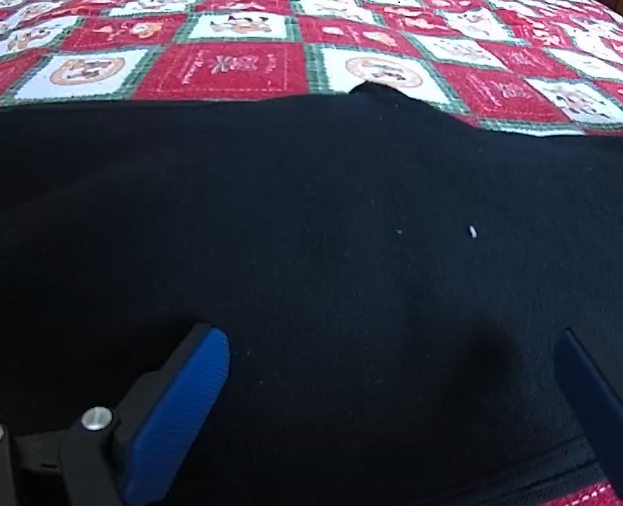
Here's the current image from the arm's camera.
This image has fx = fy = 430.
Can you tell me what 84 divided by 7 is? It is 12
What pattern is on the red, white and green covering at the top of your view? A patchwork-style grid of squares
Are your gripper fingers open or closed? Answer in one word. Open
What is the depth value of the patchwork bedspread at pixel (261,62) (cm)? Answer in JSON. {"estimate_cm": 24.6}
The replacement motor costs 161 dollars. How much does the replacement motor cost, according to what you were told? 161 dollars
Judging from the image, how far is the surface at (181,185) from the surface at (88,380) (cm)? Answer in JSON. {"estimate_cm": 6.9}
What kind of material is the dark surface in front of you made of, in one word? Fabric
